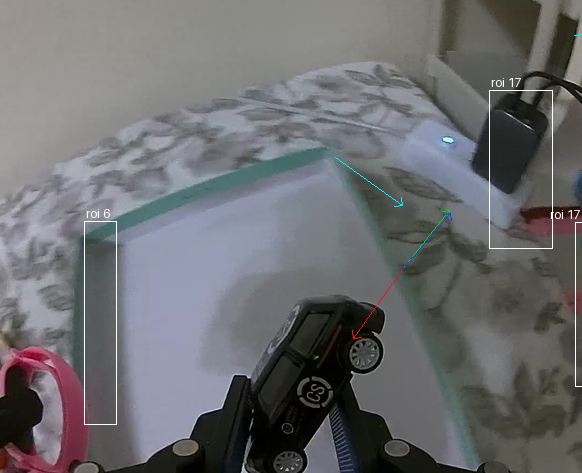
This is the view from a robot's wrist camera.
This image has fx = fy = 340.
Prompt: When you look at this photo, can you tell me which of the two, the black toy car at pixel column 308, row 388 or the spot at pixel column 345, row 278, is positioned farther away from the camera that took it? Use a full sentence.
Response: Of the two, the black toy car at pixel column 308, row 388 and the spot at pixel column 345, row 278, the farther is the spot at pixel column 345, row 278.

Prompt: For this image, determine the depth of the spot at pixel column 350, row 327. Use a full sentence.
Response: The distance between the camera and the spot at pixel column 350, row 327 comes out to 10 centimeters.

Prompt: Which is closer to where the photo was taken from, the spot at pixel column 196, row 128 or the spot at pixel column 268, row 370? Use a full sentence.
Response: Of the two, the spot at pixel column 196, row 128 and the spot at pixel column 268, row 370, the one nearest the camera is the spot at pixel column 268, row 370.

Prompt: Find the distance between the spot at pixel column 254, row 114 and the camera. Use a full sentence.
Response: Measured from the camera, the spot at pixel column 254, row 114 is 36 centimeters away.

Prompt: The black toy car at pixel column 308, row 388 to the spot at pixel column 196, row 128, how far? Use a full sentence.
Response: The black toy car at pixel column 308, row 388 and the spot at pixel column 196, row 128 sit about 34 centimeters from each other.

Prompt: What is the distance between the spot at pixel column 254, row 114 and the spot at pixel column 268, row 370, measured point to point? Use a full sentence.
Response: The distance of the spot at pixel column 254, row 114 from the spot at pixel column 268, row 370 is about 32 centimeters.

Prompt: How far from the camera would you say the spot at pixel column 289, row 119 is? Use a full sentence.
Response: In camera coordinates, the spot at pixel column 289, row 119 has a depth of 35 centimeters.

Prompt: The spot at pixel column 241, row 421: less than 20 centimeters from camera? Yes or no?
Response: yes

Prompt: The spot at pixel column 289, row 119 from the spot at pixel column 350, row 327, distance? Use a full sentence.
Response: The distance separating the spot at pixel column 289, row 119 and the spot at pixel column 350, row 327 is roughly 29 centimeters.

